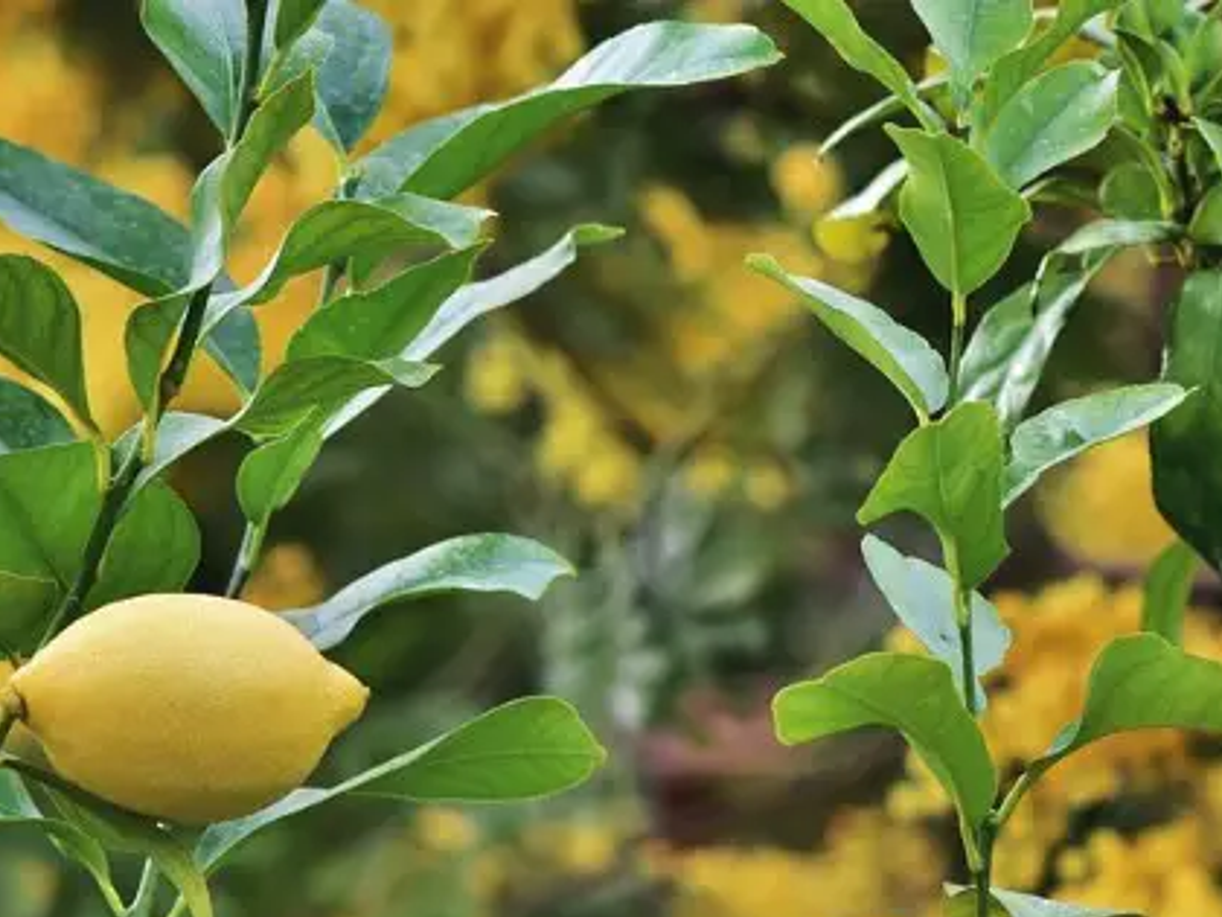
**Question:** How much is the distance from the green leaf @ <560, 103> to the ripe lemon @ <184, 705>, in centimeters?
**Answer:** 21.5 cm.

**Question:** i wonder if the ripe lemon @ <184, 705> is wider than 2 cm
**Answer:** Yes.

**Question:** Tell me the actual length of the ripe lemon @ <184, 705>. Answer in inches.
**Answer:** 3.1 in.

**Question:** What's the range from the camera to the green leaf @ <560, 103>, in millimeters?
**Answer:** 1149 mm.

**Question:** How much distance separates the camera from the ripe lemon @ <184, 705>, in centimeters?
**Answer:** 103.0 cm.

